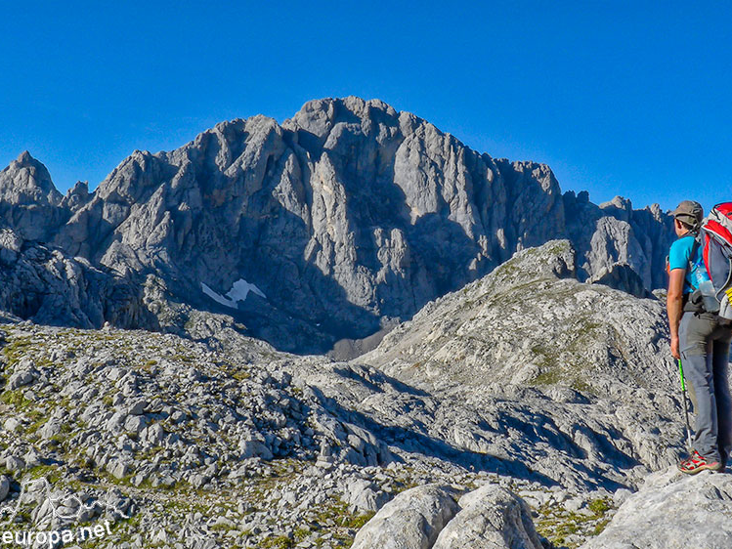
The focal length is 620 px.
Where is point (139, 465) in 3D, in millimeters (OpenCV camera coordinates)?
(-5154, 4377, 14564)

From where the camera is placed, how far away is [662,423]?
151ft

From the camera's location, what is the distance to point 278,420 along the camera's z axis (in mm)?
17291

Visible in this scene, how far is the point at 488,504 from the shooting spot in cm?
865

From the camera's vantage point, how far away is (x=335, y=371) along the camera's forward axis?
150ft

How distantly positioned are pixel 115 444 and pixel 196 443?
1.85 m

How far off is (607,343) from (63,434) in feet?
183

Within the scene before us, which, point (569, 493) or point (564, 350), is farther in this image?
point (564, 350)

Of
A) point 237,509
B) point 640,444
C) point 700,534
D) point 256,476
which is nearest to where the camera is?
point 700,534

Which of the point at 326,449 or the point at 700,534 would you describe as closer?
the point at 700,534

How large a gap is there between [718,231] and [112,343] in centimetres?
2052

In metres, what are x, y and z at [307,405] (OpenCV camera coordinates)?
(-1.72, 3.93, 18.62)

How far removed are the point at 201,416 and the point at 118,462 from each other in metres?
2.46

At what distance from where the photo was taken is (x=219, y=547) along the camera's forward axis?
1088 centimetres

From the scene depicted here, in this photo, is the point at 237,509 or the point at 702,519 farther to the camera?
the point at 237,509

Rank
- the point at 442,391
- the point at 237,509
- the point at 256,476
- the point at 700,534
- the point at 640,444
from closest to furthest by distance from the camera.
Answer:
the point at 700,534 < the point at 237,509 < the point at 256,476 < the point at 640,444 < the point at 442,391

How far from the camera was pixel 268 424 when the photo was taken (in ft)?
56.0

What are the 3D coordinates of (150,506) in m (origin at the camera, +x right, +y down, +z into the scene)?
(-4.18, 4.54, 12.42)

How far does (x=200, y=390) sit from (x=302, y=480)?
19.4ft

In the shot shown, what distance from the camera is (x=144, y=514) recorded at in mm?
12153

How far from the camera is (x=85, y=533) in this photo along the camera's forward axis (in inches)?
467

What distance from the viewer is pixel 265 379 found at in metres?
19.7

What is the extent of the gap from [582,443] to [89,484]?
1325 inches
